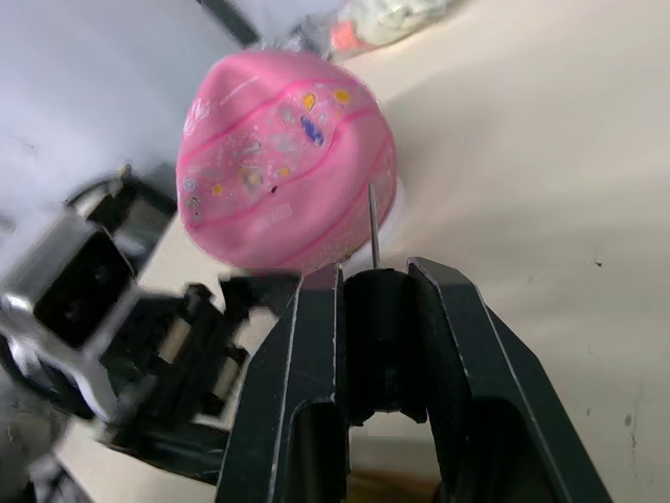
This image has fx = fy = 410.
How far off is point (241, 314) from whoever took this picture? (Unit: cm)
approx. 21.8 cm
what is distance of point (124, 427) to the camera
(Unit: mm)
approx. 167 mm
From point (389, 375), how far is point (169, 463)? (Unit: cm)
approx. 12.5 cm
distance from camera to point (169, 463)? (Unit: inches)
approx. 6.2 in
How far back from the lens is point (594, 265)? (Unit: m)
approx. 0.198 m
